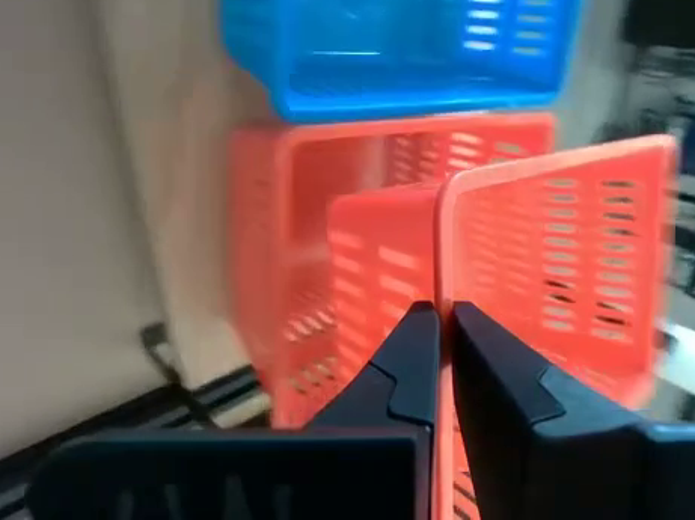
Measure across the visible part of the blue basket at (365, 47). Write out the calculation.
Physical size ≈ 16.3 cm
Opposite edges: (228, 50), (567, 50)
Size in the image = 567 - 228 = 339 px
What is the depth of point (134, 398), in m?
0.253
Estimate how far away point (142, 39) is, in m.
0.193
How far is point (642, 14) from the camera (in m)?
2.170
